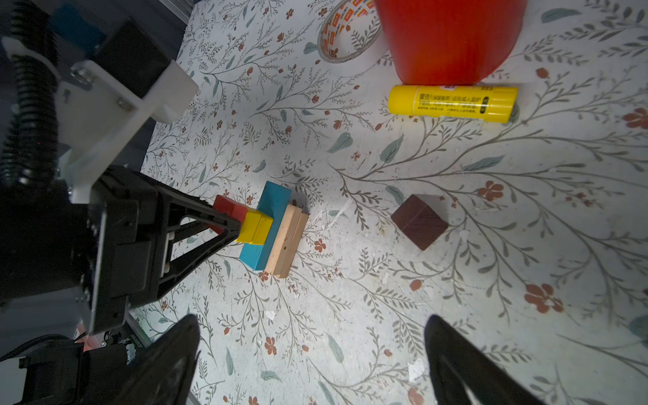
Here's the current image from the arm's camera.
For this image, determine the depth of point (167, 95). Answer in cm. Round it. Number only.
14
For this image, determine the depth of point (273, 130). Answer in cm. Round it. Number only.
34
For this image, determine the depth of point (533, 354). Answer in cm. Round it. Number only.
15
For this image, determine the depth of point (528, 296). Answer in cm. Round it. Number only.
16
